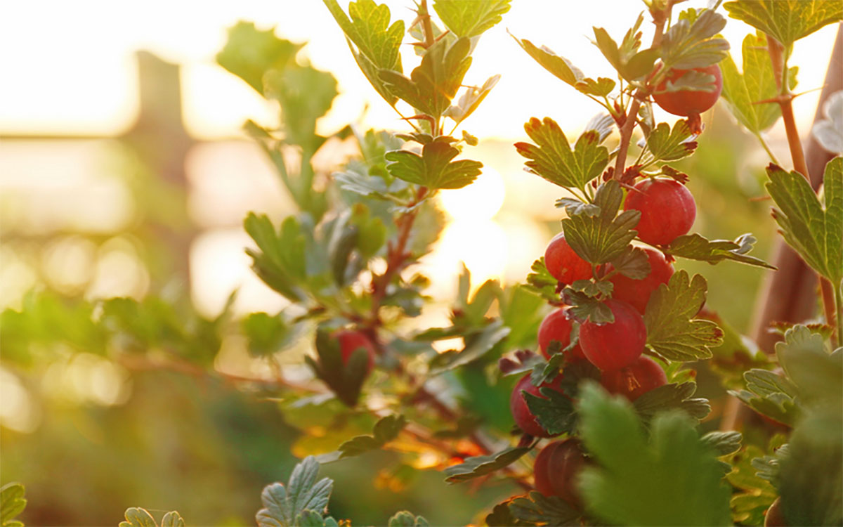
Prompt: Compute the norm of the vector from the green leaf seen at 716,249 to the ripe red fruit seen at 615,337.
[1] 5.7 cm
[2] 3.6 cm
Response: [2]

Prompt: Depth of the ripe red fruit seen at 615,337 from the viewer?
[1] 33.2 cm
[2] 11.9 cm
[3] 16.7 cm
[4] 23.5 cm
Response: [4]

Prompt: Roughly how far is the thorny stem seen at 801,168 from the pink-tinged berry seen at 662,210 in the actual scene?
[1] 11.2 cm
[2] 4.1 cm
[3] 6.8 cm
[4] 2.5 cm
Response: [3]

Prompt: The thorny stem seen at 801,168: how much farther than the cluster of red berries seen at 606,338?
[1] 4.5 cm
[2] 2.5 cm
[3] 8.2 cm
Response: [1]

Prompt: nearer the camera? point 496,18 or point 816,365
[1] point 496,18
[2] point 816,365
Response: [2]

